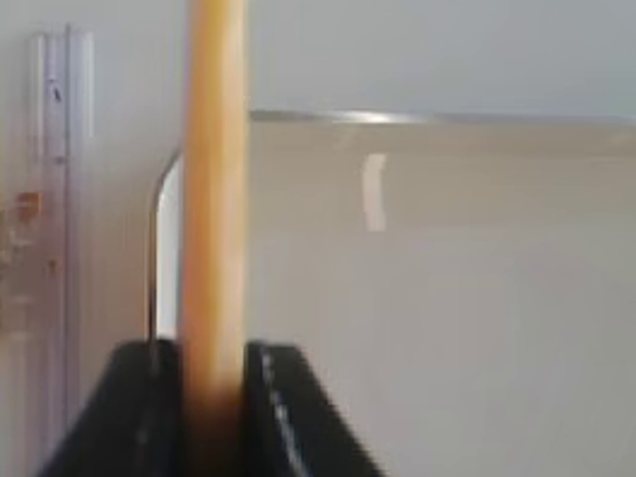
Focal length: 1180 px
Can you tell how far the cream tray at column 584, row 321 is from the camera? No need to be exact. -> around 36 cm
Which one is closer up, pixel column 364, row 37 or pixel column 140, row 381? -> pixel column 140, row 381
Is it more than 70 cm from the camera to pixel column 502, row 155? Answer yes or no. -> no
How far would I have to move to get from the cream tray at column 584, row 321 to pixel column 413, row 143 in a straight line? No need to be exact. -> around 7 cm
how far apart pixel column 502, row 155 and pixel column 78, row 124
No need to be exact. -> around 13 cm
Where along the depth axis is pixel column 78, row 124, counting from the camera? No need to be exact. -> around 33 cm
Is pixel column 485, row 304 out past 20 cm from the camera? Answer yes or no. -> yes
